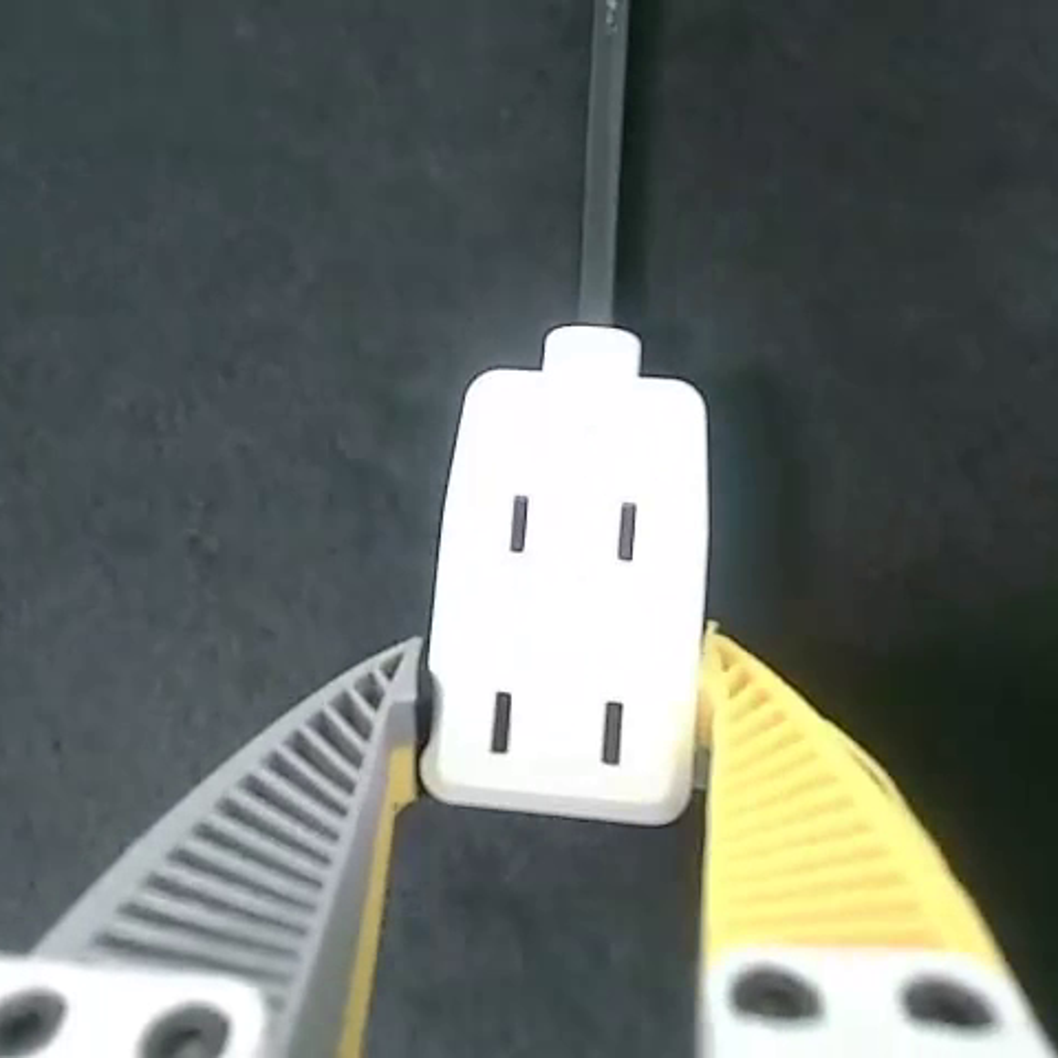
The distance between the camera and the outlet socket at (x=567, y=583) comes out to 4.0 inches.
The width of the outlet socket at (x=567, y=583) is 1.1 inches.
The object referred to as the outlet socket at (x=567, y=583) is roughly 2.0 inches long.
